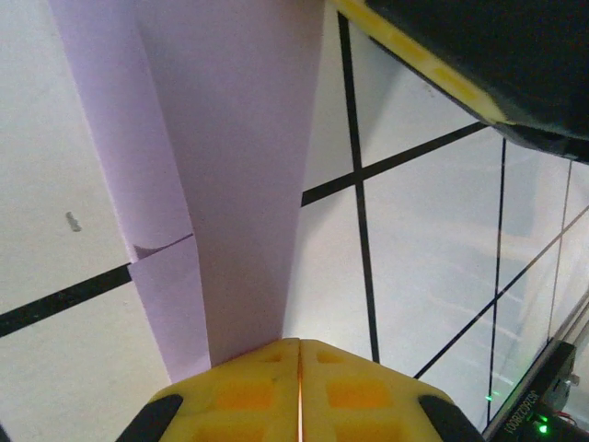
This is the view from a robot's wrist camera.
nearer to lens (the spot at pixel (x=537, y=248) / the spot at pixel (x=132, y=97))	the spot at pixel (x=132, y=97)
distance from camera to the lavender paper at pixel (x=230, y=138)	82 mm
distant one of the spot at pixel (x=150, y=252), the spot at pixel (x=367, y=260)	the spot at pixel (x=367, y=260)
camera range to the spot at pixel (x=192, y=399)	63 mm
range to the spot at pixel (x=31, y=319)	65 mm
